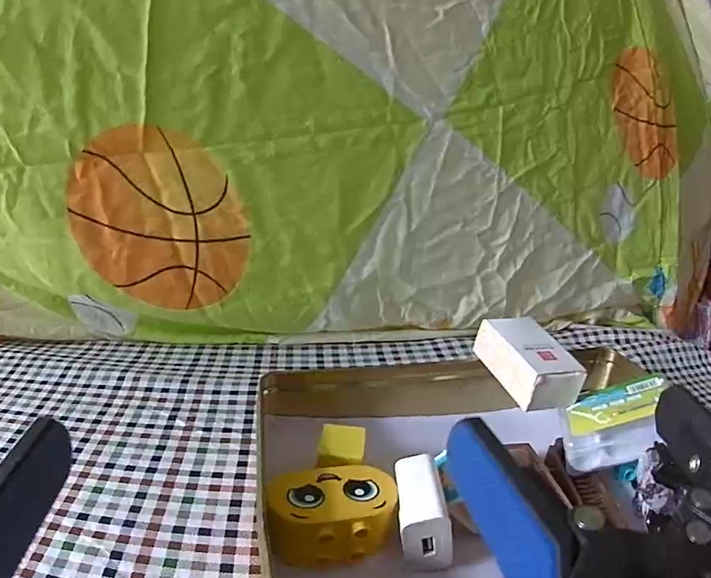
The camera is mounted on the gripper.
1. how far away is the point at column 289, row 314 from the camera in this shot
40.4 cm.
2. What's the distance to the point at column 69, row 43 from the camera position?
27.7 cm.
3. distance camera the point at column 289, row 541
17.8 cm.
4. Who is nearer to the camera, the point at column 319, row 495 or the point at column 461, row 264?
The point at column 319, row 495.
